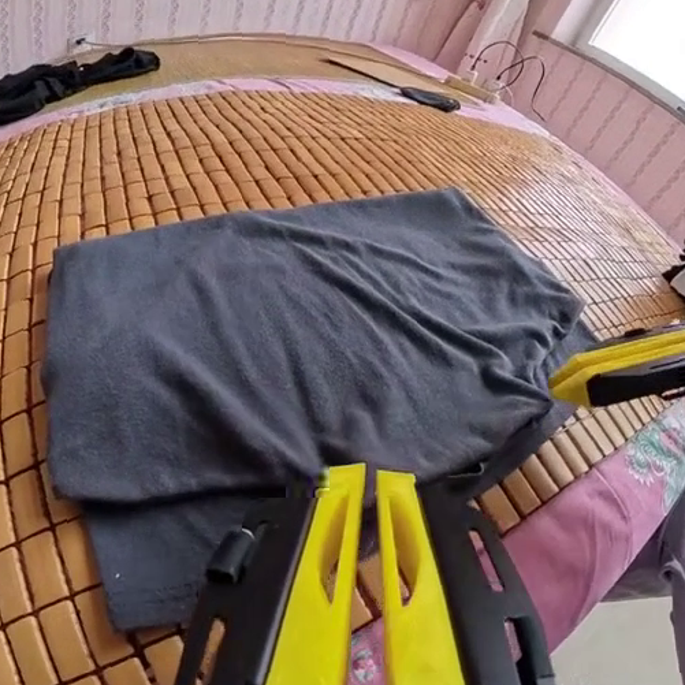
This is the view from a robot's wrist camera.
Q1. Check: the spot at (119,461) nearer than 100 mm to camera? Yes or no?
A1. No.

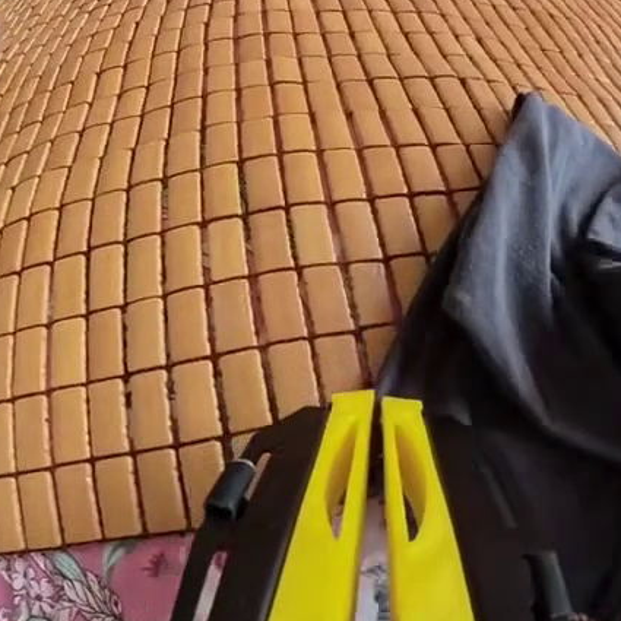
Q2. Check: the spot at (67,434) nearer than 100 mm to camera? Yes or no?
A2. No.

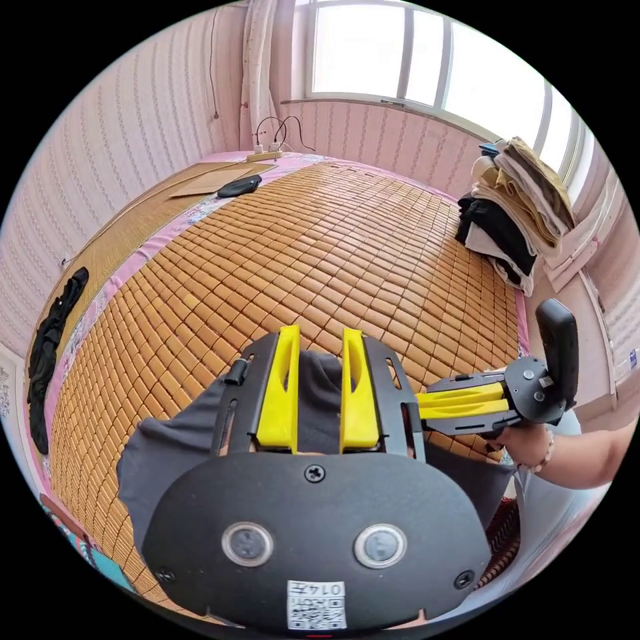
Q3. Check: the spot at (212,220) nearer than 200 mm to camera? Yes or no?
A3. No.

